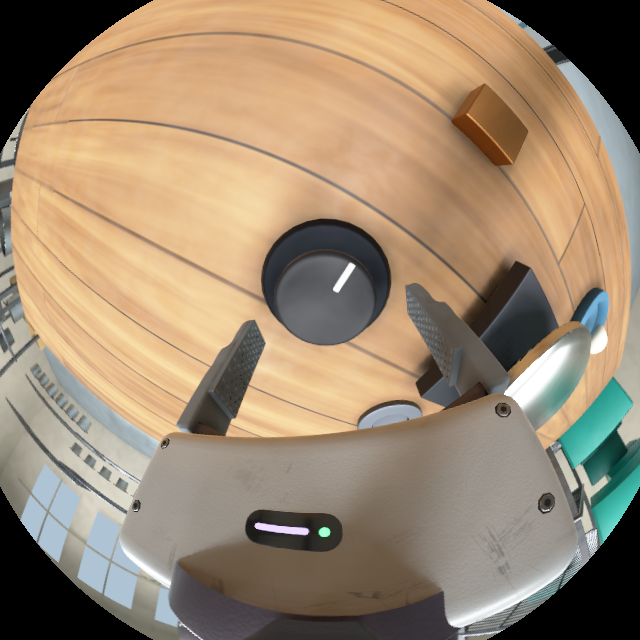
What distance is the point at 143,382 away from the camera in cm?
25.8

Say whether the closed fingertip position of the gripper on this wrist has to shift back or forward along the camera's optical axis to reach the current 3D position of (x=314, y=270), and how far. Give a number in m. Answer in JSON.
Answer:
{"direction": "back", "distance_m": 0.019}

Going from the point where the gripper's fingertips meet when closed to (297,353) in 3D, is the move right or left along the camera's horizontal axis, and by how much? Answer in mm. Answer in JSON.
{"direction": "left", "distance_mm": 29}

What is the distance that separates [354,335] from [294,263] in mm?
63

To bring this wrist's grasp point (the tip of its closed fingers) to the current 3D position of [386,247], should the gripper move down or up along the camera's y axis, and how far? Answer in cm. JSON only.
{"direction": "up", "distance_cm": 5.3}

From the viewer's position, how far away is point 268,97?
97 mm

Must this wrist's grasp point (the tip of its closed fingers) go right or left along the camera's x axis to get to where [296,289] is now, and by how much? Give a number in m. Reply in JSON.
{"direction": "left", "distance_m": 0.022}

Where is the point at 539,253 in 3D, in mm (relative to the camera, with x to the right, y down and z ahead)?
(235, -71, 139)

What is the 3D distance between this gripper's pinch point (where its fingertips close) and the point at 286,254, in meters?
0.055

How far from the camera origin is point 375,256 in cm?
14.8

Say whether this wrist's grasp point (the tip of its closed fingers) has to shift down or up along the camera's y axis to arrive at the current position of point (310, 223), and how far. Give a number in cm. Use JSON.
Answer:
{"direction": "up", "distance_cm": 6.5}

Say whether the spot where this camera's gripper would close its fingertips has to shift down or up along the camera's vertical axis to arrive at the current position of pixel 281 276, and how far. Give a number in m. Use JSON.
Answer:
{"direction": "up", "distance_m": 0.025}

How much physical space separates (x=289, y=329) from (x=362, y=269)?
63 millimetres

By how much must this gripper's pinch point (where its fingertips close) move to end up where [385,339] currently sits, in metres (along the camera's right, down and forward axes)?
(0.054, 0.021, 0.051)

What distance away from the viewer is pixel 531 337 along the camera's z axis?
5.86 inches

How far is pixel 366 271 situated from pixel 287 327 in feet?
0.211

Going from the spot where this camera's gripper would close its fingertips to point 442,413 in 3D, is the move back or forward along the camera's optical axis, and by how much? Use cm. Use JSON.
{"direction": "back", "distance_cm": 10.5}

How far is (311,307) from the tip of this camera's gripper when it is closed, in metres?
0.015

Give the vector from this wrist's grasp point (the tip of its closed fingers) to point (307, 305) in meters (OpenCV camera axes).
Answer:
(-0.015, -0.007, -0.008)

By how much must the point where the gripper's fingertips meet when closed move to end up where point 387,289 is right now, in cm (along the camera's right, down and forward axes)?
(4.5, -2.1, 1.4)
